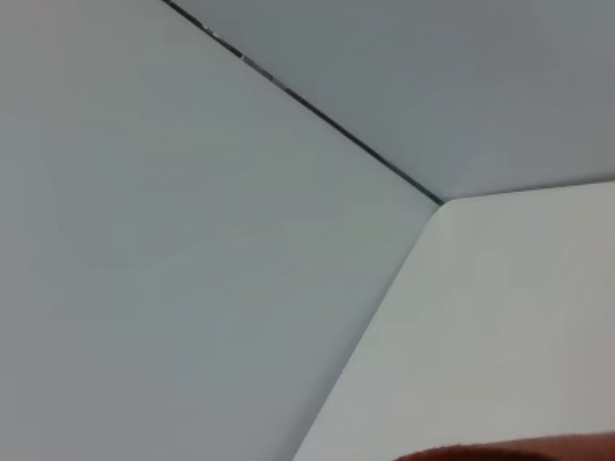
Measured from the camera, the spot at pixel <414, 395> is 70.8 centimeters away.
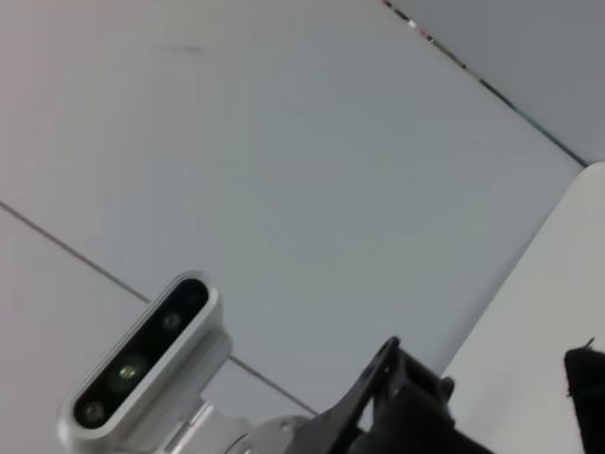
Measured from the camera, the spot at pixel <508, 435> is 63.2 centimeters away.
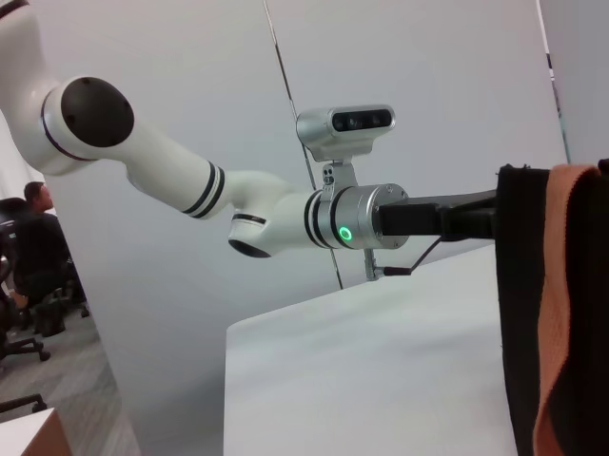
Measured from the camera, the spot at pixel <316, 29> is 84.3 centimeters away.
